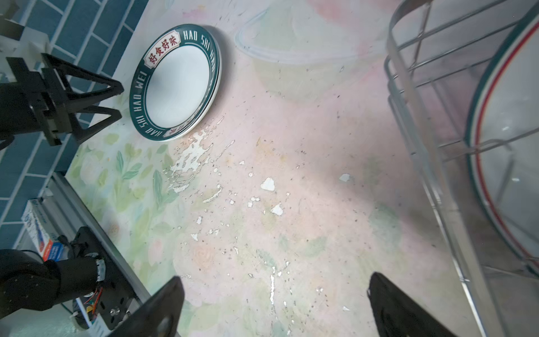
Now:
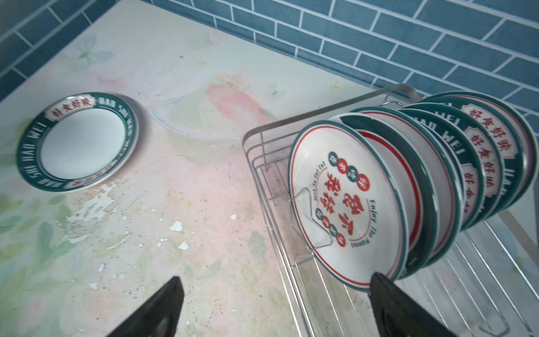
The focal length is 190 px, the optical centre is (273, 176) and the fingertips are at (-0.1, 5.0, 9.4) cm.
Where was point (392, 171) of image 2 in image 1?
out of view
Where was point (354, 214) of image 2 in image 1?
out of view
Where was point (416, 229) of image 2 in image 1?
out of view
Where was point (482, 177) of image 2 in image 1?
out of view
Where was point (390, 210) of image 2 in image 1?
out of view
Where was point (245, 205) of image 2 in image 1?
[363, 161]
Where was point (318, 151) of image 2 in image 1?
out of view
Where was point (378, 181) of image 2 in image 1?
out of view
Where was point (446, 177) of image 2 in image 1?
out of view
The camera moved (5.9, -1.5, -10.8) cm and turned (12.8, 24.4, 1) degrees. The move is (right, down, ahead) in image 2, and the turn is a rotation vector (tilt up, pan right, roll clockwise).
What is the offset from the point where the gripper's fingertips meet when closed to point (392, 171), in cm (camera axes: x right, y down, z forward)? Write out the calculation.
Match in image 1: out of view, so can't triangulate
Estimated depth: about 18.4 cm
Right of the camera: about 11.4 cm
Down from the camera: about -0.4 cm
Offset = (right, down, depth) - fingertips = (11.4, -0.4, 18.4) - (-0.1, 5.0, 9.4) = (11.5, -5.4, 9.0) cm
Is that point where the fingertips would close? no
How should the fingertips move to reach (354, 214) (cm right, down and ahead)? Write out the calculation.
Match in image 1: out of view, so can't triangulate
Estimated depth: about 21.7 cm
Right of the camera: about 9.1 cm
Down from the camera: about 4.1 cm
Offset = (right, down, depth) - fingertips = (9.1, 4.1, 21.7) - (-0.1, 5.0, 9.4) = (9.2, -0.9, 12.3) cm
Is that point where the fingertips would close? no
